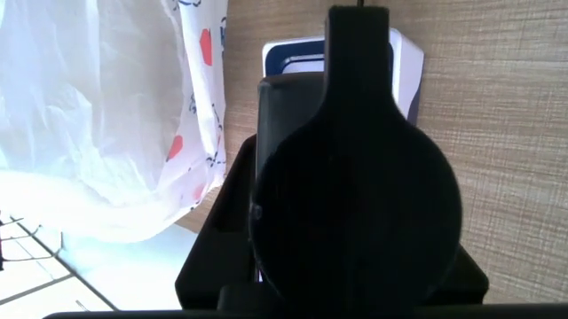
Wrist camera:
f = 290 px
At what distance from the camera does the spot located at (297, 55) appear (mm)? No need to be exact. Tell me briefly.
Somewhere near 183 millimeters.
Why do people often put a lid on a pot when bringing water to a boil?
A lid keeps the heat in, so the water boils sooner.
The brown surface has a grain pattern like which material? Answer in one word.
Wood
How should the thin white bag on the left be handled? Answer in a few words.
Grip gently to avoid tearing.
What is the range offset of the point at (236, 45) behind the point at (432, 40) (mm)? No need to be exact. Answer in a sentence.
My estimate is 94 millimeters.
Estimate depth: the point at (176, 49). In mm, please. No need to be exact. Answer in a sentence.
The depth is 341 millimeters.
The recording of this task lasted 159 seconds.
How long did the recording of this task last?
The recording lasted 159 seconds.
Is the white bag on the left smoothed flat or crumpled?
The white bag is crumpled.
